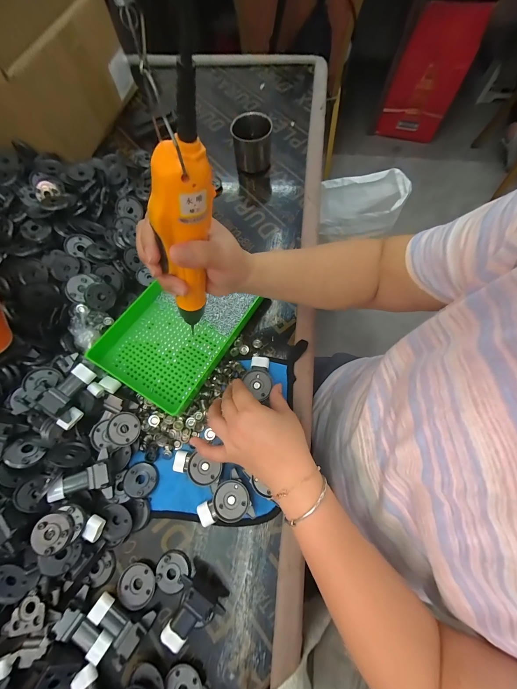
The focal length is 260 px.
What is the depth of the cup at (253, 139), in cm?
50.0
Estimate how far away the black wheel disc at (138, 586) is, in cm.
30.9
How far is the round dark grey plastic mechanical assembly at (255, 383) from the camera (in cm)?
36.9
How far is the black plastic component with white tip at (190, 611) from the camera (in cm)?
28.7
